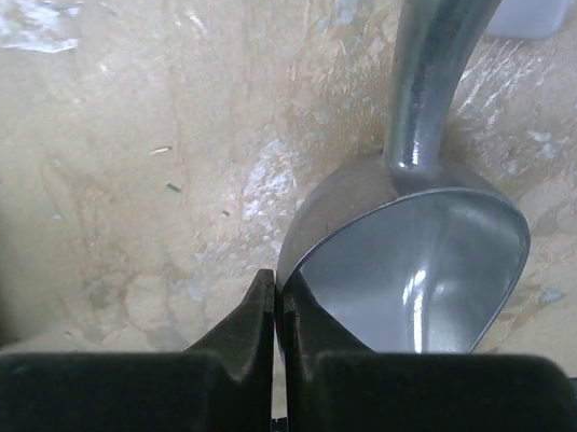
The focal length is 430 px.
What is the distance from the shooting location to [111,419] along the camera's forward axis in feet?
0.100

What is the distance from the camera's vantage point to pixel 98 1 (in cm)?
14.4

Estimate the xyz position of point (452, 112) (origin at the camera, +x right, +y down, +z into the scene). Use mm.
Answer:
(57, -36, 148)

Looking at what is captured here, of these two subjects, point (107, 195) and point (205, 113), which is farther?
point (107, 195)

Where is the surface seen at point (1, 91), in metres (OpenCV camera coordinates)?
(-0.114, -0.050, 0.167)

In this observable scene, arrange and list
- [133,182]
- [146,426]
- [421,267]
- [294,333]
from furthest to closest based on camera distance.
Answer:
[133,182], [421,267], [294,333], [146,426]

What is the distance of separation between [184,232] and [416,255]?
0.102 metres

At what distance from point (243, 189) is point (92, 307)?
0.402 feet

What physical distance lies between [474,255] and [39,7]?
176mm

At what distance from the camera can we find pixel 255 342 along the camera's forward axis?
85mm

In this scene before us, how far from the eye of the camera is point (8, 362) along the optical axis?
0.111 feet

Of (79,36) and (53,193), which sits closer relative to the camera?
(79,36)

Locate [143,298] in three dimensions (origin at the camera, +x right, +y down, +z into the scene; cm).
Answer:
(-7.7, 4.4, 22.1)

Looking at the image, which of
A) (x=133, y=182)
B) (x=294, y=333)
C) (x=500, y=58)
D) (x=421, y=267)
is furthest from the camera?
(x=133, y=182)

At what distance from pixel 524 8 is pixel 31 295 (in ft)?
0.853

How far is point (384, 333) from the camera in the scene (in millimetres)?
167

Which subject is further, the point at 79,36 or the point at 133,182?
the point at 133,182

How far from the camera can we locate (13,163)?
0.606 ft

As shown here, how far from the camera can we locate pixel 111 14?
14.5cm

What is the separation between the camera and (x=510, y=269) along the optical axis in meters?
0.149

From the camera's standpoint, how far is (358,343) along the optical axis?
0.275 feet

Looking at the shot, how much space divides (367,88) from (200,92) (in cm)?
6.0
